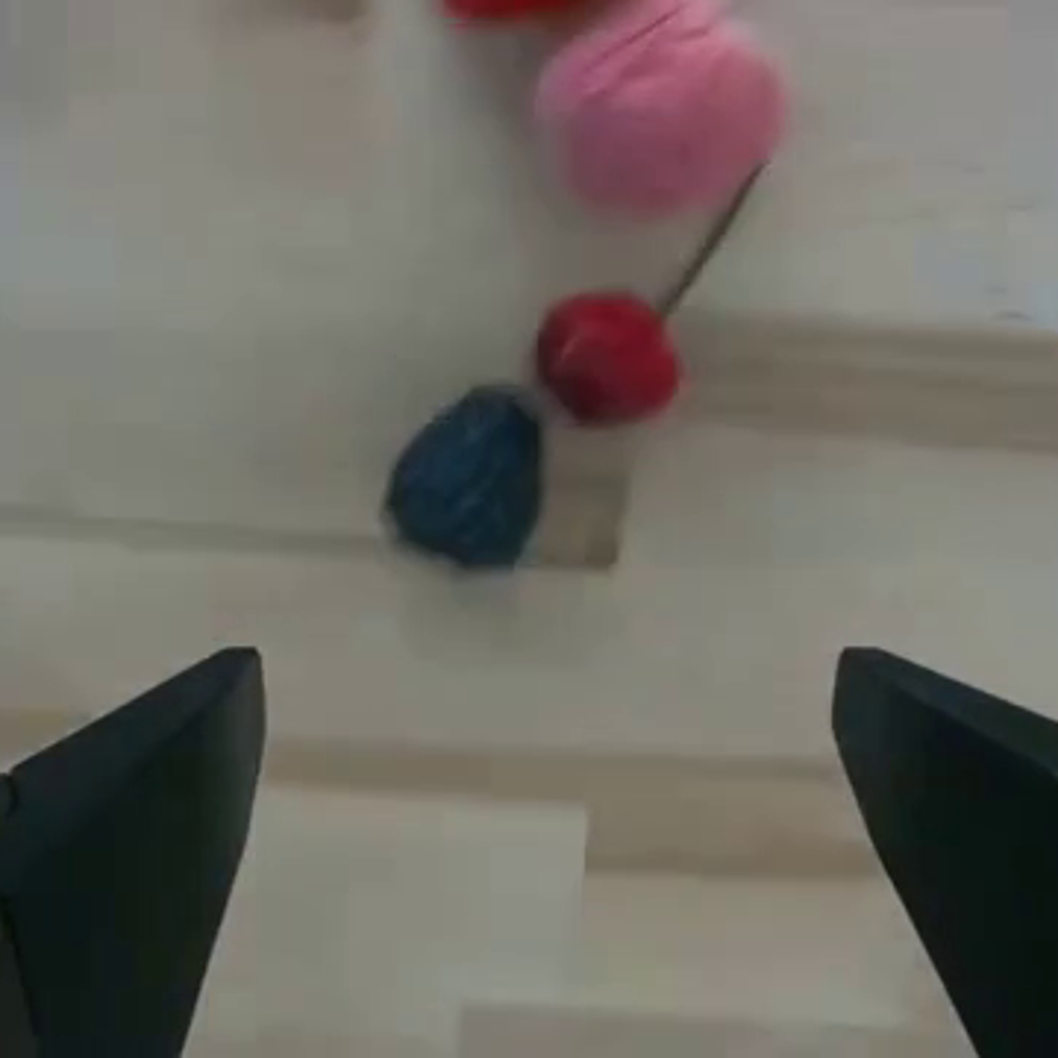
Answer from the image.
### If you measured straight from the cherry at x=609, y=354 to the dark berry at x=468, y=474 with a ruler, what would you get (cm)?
approximately 2.6 centimetres

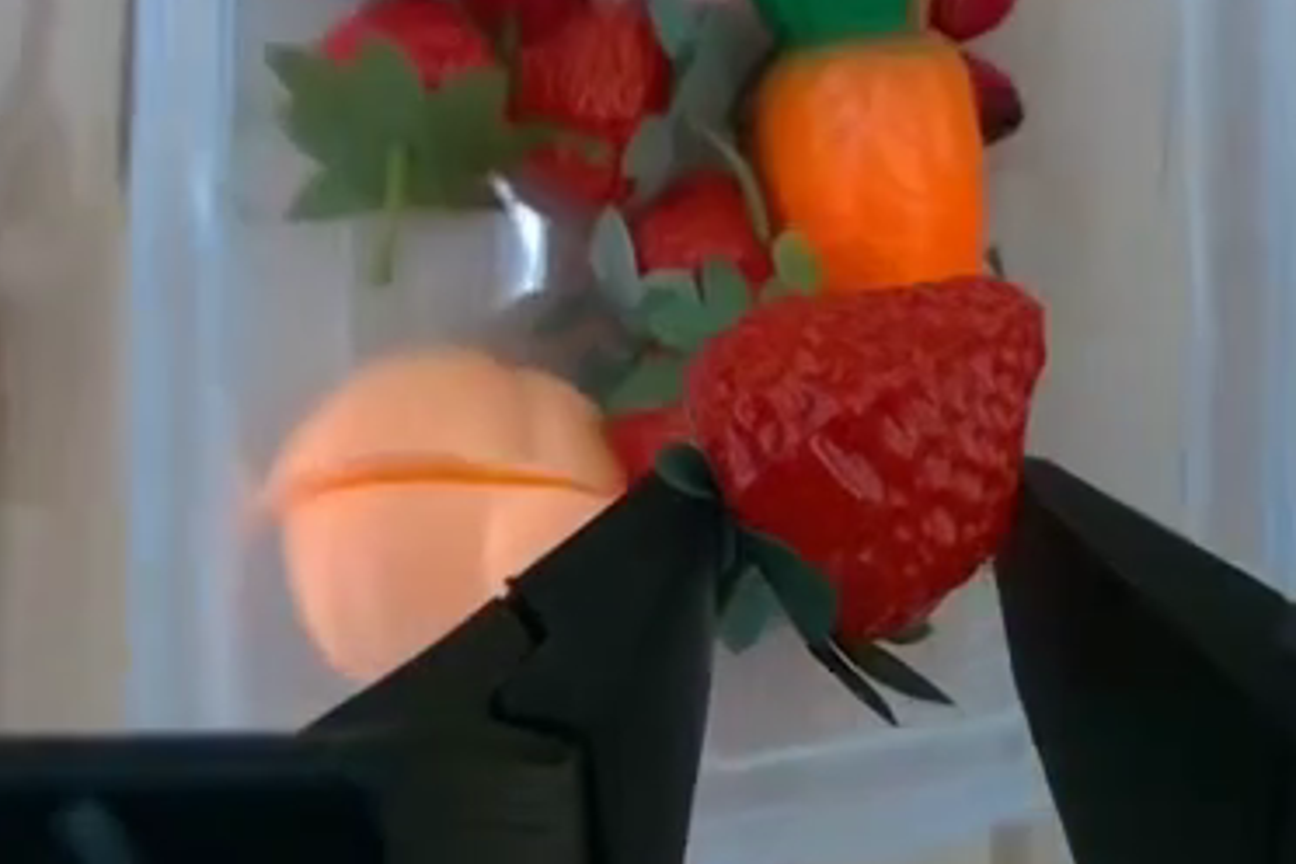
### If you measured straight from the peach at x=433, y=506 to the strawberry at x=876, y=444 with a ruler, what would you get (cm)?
approximately 8.7 centimetres

